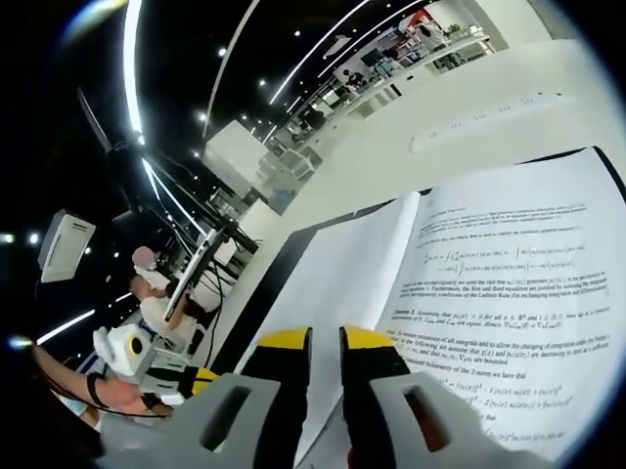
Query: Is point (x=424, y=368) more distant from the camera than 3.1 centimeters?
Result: yes
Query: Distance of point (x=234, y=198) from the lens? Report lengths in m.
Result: approximately 4.532 meters
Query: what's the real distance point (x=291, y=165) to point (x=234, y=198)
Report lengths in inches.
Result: approximately 81.6 inches
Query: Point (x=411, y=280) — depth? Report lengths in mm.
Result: approximately 123 millimeters
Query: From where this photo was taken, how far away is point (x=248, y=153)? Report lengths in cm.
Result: approximately 406.4 centimeters
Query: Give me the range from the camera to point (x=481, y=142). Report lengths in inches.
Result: approximately 6.1 inches
